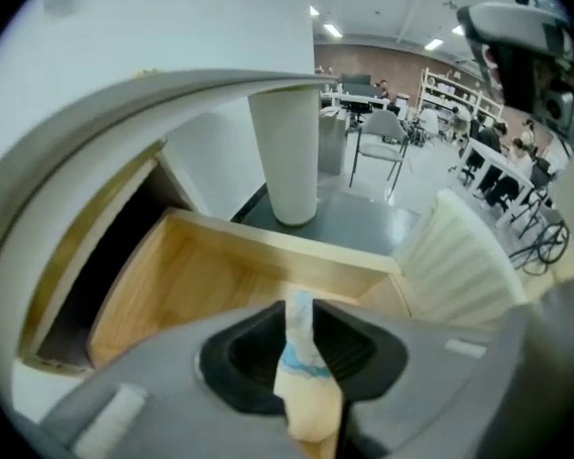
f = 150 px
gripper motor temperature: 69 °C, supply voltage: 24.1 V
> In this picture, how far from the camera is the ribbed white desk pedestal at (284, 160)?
58.5 cm
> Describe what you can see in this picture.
A gripper is in front of an open, light wooden drawer in a piece of white furniture. Beyond it stand a white round column and a pale ribbed form, with a folding-style chair further back. In the background, several people are in a bright room with desks and shelves.
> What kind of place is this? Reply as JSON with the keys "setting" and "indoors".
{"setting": "open office or lab workspace", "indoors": true}
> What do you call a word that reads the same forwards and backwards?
A palindrome
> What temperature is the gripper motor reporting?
The gripper motor is reporting 69 °C.
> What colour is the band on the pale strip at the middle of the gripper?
Light blue
